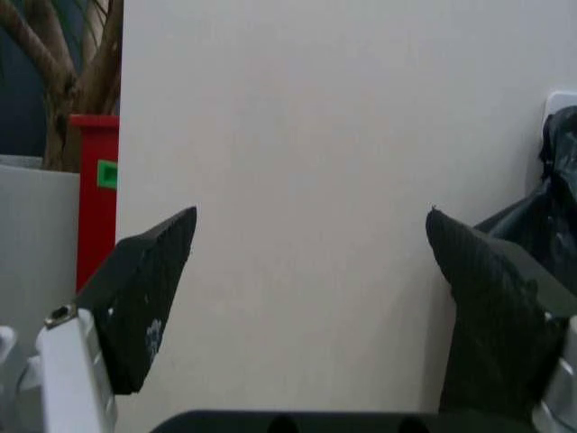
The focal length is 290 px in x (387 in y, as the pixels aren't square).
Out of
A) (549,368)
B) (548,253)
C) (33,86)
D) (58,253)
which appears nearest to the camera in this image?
(549,368)

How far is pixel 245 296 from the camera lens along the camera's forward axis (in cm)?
41.4

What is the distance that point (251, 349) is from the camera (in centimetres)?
41.9

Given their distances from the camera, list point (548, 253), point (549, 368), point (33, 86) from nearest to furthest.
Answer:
point (549, 368) < point (548, 253) < point (33, 86)

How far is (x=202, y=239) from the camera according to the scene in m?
0.411

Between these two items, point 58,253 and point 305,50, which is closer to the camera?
point 305,50

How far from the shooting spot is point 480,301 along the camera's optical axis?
91 millimetres

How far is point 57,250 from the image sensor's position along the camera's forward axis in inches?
24.39

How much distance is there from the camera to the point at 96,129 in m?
0.565

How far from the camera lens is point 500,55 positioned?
376 mm

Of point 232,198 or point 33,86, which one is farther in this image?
point 33,86

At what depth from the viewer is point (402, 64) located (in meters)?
0.383

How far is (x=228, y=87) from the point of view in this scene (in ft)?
1.294

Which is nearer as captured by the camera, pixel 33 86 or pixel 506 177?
pixel 506 177

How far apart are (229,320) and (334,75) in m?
0.292

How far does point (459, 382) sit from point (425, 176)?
196mm

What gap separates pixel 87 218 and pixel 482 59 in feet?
2.264

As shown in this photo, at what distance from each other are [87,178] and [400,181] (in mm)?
573

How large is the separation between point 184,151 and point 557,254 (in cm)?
48.5

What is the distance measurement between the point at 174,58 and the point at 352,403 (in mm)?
438

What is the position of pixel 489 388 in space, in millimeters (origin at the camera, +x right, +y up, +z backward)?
(244, -152, -348)

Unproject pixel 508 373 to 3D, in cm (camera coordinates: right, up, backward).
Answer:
(6.2, -3.2, -8.1)

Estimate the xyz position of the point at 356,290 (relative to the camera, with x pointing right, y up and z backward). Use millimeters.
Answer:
(97, -73, -405)
